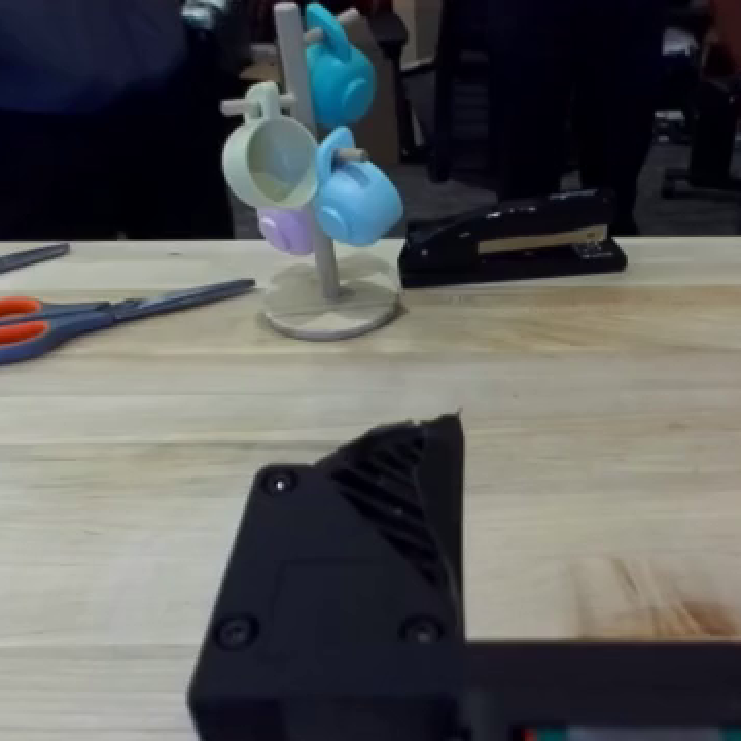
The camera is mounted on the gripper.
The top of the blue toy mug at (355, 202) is 132 mm above the table.
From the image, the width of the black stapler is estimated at 59 mm.
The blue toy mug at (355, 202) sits 470 mm from the camera.
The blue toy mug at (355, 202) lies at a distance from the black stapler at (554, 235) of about 184 mm.
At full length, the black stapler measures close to 160 mm.
